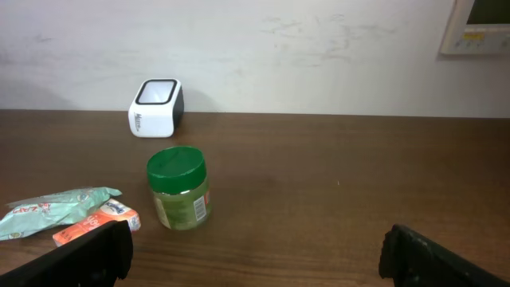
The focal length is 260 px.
length the jar please
Use a full sentence.
Answer:
End to end, the jar spans about 4 inches.
Does the jar surpass 5.2 inches in width? Return a boolean.
Answer:
False
I'd like the distance from the camera to the barcode at (199, 203). Use a full sentence.
Answer:
The camera is separated from the barcode at (199, 203) by 12 inches.
